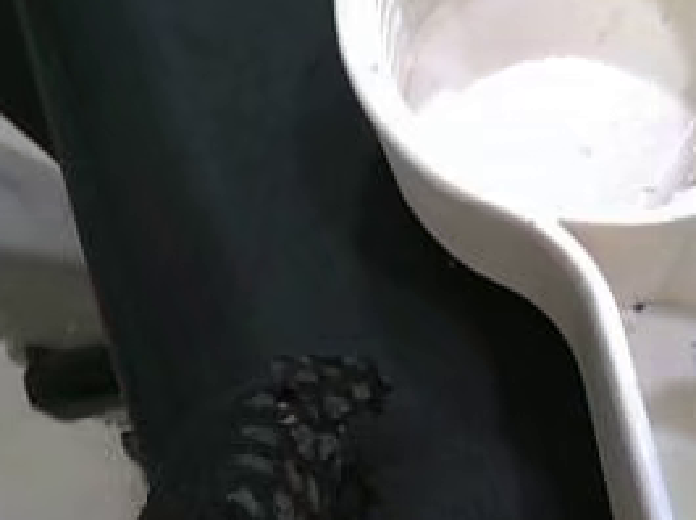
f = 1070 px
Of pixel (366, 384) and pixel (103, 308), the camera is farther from pixel (103, 308).
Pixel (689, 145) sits 6.5 inches from the camera.
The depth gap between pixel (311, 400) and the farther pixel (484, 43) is 3.3 inches.
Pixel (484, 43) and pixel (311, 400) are 3.9 inches apart.
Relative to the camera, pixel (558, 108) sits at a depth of 6.8 inches.
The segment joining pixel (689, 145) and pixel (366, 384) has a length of 3.4 inches.
